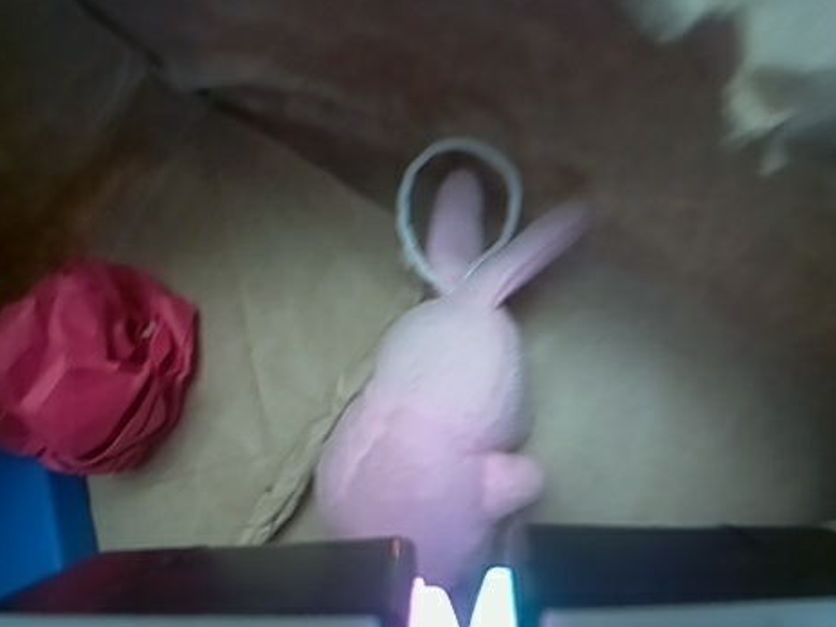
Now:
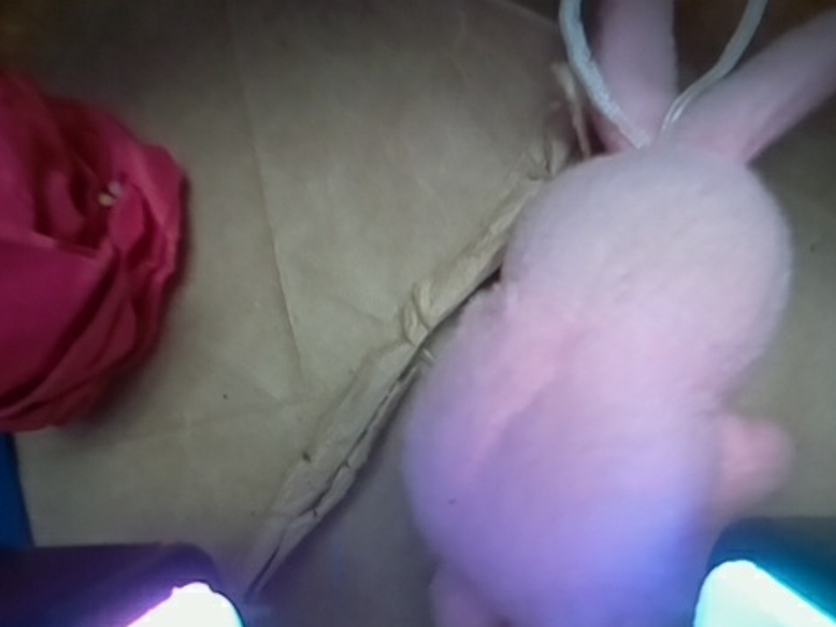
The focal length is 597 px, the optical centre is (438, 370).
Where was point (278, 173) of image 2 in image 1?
[253, 309]
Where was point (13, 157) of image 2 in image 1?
[94, 319]
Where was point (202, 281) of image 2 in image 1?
[207, 378]
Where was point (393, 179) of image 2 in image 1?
[324, 310]
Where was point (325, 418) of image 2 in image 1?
[283, 464]
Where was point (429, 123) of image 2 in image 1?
[345, 274]
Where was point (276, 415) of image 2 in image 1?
[253, 463]
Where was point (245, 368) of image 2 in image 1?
[234, 433]
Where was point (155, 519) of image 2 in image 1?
[177, 533]
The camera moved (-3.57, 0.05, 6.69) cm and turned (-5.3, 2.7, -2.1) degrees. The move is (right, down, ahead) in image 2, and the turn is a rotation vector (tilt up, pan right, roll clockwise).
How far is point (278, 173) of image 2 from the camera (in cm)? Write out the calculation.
In image 1: (253, 309)
Lens distortion: small
Corrected for the turn = (253, 309) rotated by (5.3, -2.7, 2.1) degrees = (222, 244)
Parallax in y = 244 − 173 = 71 px
Pixels from centre = 244 − 370 = -126 px
Depth = (focal length × move down − pixels from centre × move ahead) ÷ parallax = (597 × 0.05 − (-126) × 6.69) ÷ 71 = (29.85 − (-842.94)) ÷ 71 = 872.79 ÷ 71 = 12.3 cm
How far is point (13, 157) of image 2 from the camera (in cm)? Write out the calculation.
In image 1: (94, 319)
Lens distortion: too large to triangulate
Estimated depth ≈ 8.7 cm
